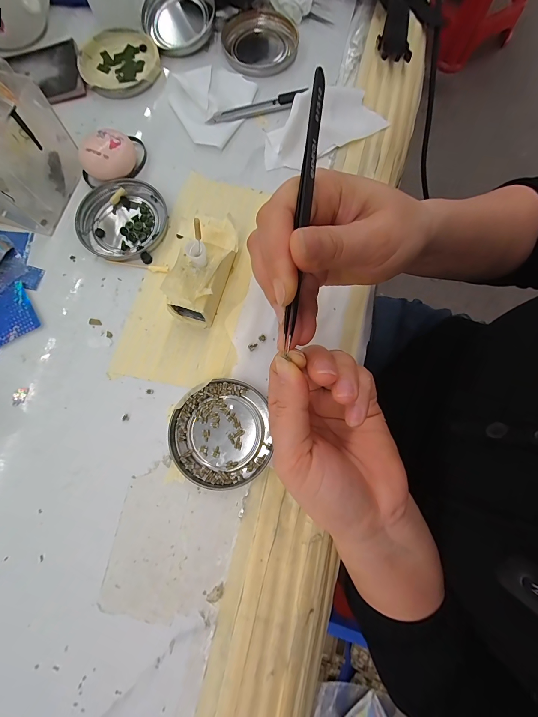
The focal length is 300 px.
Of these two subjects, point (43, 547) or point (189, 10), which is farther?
point (189, 10)

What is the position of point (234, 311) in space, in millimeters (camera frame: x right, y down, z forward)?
(-29, -40, 250)

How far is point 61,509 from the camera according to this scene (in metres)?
0.223

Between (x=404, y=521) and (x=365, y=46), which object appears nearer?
(x=404, y=521)

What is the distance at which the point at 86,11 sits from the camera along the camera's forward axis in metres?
0.313

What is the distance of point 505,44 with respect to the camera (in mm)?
1377

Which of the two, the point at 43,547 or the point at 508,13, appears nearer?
the point at 43,547

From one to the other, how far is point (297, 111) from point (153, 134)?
14.1 centimetres

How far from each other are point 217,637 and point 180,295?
24.1 centimetres

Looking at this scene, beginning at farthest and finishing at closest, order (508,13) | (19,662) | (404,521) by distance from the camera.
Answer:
1. (508,13)
2. (19,662)
3. (404,521)

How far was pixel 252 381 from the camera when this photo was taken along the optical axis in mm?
238

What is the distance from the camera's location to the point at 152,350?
248 millimetres

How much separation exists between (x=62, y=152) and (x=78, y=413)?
9.65 inches

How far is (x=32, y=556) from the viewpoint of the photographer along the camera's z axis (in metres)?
0.216

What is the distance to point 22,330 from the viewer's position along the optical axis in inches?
9.86

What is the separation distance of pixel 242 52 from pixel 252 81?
0.052 m

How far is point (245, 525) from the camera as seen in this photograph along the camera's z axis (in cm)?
21.8

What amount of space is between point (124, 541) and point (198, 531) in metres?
0.055

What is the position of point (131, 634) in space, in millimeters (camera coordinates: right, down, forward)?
(-96, 192, 206)

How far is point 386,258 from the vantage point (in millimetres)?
163

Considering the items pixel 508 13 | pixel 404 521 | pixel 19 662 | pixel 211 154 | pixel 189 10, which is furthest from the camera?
pixel 508 13

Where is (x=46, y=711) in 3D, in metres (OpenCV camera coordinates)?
(-0.146, 0.232, 0.195)

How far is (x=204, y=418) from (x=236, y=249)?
0.134 metres
